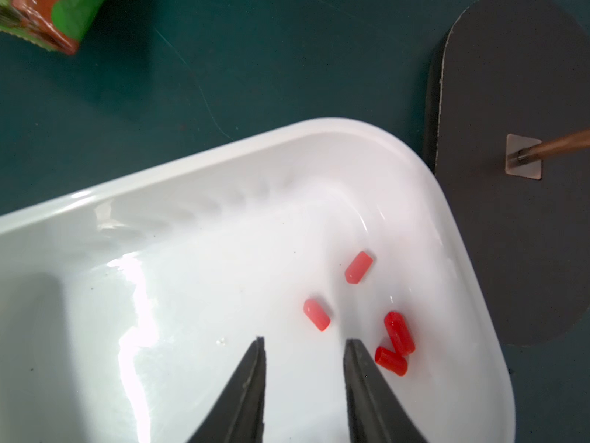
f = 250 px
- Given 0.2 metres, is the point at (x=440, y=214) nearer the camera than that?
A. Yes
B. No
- A. Yes
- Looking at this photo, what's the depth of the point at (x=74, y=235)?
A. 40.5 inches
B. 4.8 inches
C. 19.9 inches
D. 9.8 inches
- B. 4.8 inches
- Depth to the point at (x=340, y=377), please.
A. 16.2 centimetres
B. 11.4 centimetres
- A. 16.2 centimetres
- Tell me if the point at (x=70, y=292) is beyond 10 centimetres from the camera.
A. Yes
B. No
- A. Yes
